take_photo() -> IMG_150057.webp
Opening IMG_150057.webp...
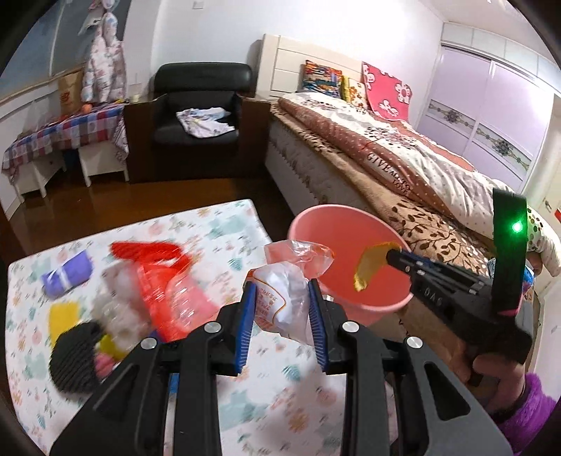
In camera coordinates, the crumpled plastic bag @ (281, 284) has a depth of 121 mm.
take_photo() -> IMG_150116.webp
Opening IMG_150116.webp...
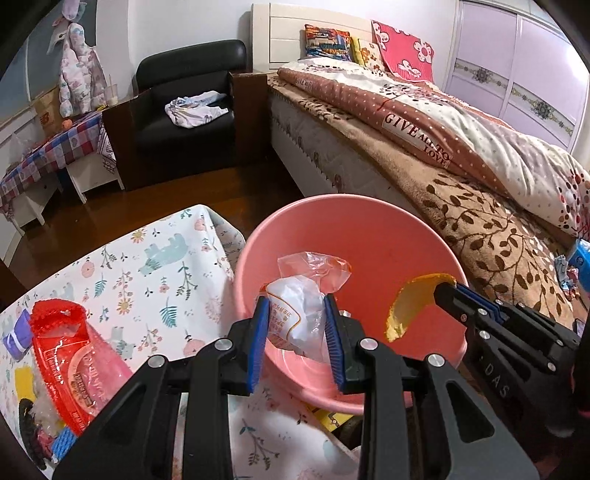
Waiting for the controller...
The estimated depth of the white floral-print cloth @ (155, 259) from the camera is 221 mm.
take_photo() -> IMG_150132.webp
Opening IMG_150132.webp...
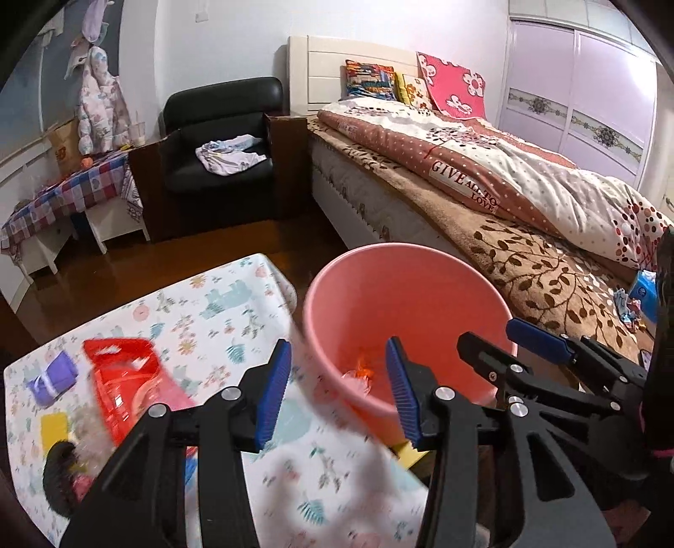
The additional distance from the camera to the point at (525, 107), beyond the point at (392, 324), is 1350 mm.
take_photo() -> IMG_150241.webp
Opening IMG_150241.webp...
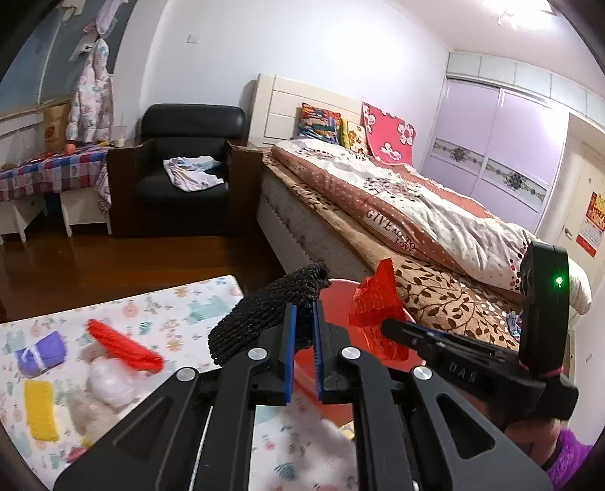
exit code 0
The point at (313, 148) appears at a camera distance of 1309 mm.
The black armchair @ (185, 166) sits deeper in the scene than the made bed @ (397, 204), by 529 mm.
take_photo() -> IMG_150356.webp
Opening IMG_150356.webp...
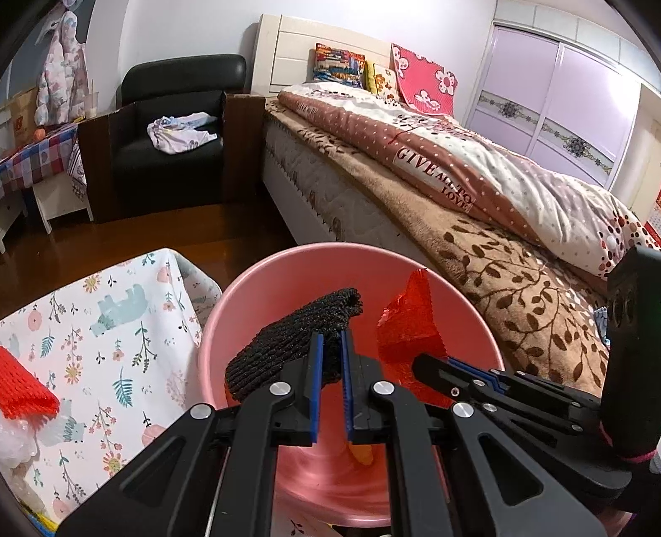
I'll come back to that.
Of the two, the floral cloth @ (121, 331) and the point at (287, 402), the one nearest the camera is the point at (287, 402).
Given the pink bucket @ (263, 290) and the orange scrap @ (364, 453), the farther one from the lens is the orange scrap.
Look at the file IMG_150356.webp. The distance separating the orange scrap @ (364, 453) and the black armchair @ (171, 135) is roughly 1256 mm.
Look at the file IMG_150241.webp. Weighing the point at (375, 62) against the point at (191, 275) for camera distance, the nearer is the point at (191, 275).
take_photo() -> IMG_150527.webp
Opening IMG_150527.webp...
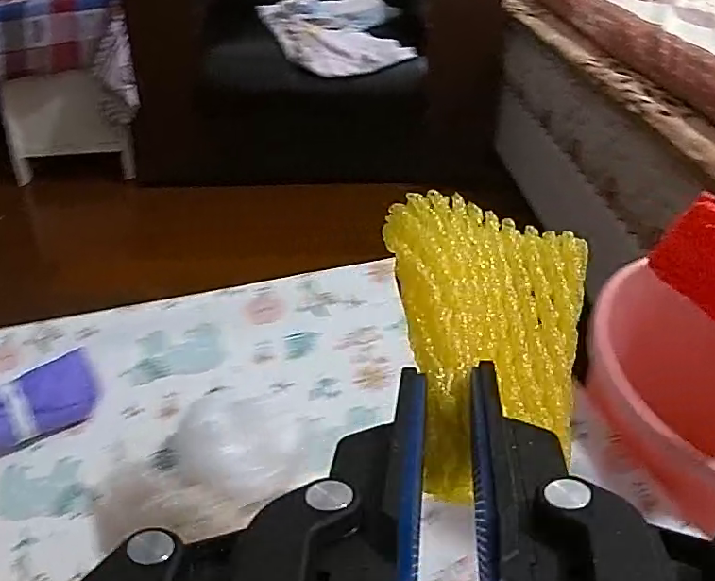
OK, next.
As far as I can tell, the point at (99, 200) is 1424 mm from the camera.
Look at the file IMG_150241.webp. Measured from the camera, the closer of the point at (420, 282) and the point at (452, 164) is the point at (420, 282).
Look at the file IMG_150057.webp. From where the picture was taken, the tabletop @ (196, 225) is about 333 mm away.
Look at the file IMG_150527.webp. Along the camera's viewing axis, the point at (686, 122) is 689 mm out.
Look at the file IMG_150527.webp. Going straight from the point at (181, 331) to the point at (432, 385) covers 277 mm.
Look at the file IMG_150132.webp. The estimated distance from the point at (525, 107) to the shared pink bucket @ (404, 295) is 2955 mm.
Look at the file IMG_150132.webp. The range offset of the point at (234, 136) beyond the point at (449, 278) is 983 mm.
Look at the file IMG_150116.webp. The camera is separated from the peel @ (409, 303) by 158 mm.
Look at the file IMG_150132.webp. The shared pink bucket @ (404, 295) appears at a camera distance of 355 mm.
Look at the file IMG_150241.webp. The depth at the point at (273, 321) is 132 mm.
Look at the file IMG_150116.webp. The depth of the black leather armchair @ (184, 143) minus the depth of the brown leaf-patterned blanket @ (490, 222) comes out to 722 mm.
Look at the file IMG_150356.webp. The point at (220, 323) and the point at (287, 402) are 99 mm apart.
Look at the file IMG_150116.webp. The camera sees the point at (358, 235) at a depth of 278 mm.
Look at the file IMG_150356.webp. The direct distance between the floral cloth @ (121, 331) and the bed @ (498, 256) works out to 468 mm.
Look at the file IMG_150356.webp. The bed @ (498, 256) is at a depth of 333 mm.
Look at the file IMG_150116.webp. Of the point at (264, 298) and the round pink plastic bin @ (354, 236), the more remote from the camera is the round pink plastic bin @ (354, 236).
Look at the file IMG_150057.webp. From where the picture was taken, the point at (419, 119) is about 2241 mm away.
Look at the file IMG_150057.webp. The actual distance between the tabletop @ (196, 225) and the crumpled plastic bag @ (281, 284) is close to 255 mm.
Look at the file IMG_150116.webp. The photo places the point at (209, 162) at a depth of 1145 mm.
